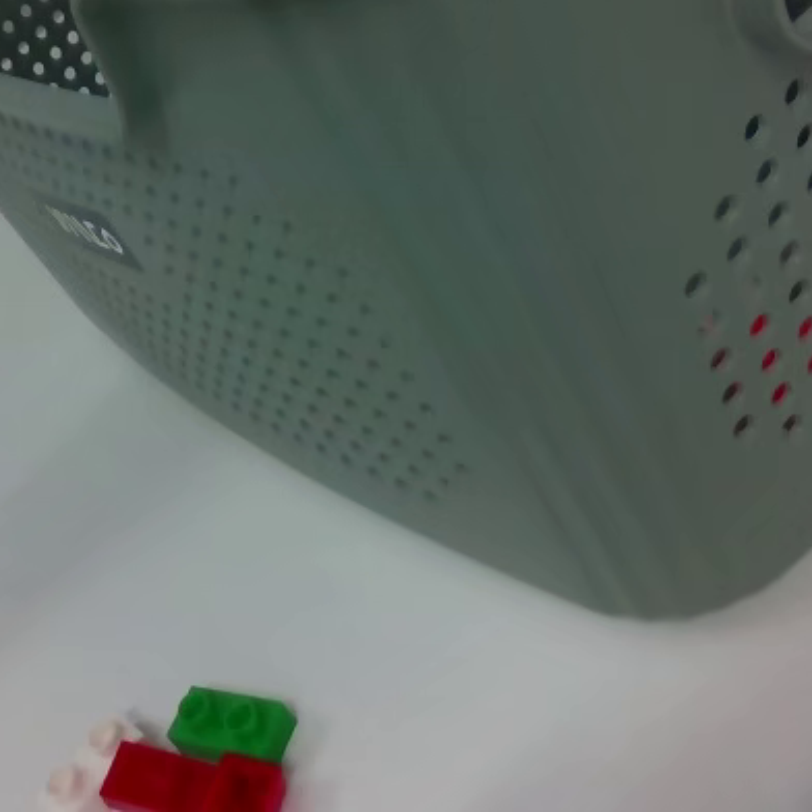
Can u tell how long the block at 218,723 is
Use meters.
roughly 0.032 m
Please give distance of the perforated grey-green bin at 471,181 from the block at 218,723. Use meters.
roughly 0.188 m
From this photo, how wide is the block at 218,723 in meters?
roughly 0.015 m
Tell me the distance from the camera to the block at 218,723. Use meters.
roughly 0.333 m
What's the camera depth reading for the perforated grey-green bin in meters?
roughly 0.204 m
